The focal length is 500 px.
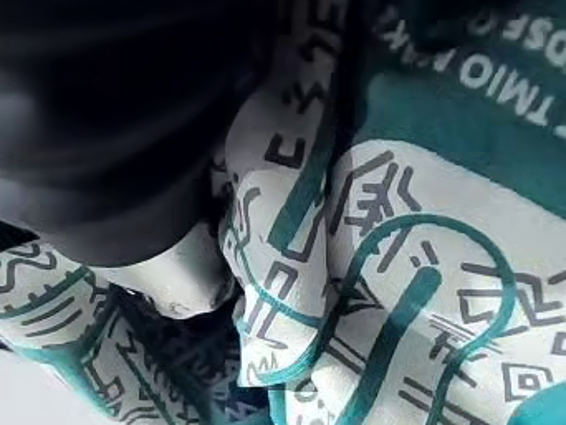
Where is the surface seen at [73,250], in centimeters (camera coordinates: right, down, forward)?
(-2.8, 0.5, 6.9)

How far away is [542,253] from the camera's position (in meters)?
0.060

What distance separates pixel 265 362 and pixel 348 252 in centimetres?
2.3

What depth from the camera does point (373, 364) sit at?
75 millimetres

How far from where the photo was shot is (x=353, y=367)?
0.076 metres

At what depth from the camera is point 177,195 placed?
6.6cm

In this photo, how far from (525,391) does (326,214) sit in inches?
1.49

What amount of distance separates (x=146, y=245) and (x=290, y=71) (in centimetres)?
3.1

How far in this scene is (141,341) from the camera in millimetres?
100

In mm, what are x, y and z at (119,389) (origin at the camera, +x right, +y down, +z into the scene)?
(-32, 35, 100)

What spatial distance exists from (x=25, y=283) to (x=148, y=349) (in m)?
0.027

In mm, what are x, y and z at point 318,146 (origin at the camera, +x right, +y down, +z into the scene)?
(5, -9, 67)

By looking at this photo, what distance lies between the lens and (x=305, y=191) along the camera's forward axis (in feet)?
0.224

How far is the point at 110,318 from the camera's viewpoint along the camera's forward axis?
9.4 cm

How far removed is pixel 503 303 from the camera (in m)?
0.063

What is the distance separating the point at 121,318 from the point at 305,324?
40 mm

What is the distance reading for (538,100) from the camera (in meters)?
0.060
